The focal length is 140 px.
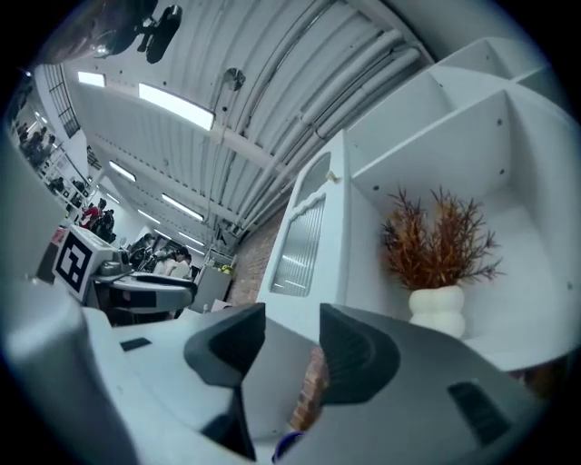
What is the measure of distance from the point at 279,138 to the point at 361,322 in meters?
1.833

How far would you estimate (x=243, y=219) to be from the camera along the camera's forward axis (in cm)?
282.5

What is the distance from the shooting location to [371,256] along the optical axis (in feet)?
0.768

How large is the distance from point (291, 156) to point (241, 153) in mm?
696

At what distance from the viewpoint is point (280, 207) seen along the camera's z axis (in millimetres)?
2015

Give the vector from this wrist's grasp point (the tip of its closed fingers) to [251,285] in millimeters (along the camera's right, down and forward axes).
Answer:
(-442, 519, 1344)

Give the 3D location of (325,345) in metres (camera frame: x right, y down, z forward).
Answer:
(0.026, 0.083, 0.084)

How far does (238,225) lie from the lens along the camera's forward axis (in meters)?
2.922

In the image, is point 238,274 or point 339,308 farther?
point 238,274

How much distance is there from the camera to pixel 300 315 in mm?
202

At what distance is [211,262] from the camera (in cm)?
233.4

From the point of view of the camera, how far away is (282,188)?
1660 millimetres

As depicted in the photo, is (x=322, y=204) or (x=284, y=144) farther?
(x=284, y=144)

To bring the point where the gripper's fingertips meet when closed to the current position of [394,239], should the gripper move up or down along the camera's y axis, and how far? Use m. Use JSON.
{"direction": "up", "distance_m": 0.043}

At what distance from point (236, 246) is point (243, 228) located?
126.2 cm

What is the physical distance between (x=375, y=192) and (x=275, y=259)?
32.7 centimetres

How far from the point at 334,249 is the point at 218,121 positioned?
2046 millimetres

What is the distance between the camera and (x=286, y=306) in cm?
24.7

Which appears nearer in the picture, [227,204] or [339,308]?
[339,308]

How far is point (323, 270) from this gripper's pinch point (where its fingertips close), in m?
0.119

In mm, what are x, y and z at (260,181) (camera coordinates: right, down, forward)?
(-382, -663, 1604)

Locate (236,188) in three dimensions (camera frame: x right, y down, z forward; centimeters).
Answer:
(-101.9, -86.6, 238.4)

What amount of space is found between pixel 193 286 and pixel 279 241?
306 millimetres

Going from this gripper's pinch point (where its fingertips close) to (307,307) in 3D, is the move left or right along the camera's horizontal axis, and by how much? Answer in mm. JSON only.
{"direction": "right", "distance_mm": 32}

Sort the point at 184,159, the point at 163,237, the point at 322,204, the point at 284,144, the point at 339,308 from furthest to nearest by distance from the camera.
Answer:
the point at 163,237 → the point at 184,159 → the point at 284,144 → the point at 322,204 → the point at 339,308

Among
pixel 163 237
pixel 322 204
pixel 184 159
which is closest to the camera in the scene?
pixel 322 204

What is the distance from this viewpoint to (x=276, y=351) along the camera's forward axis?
0.348m
